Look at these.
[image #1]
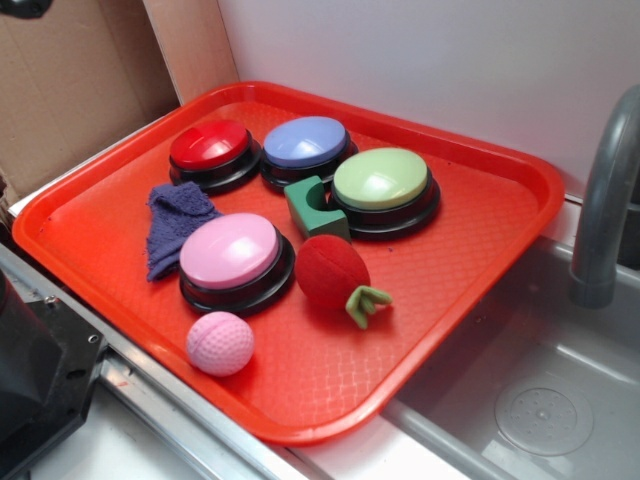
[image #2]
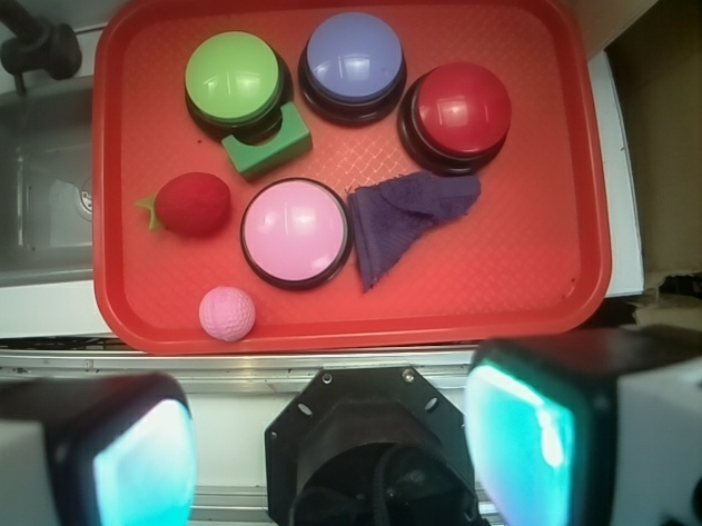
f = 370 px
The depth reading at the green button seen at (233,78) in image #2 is 26cm.
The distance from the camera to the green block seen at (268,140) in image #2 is 27cm.
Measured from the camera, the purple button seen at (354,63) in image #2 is 27cm away.
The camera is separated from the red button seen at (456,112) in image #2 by 27cm.
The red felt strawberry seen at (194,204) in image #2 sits 26cm from the camera.
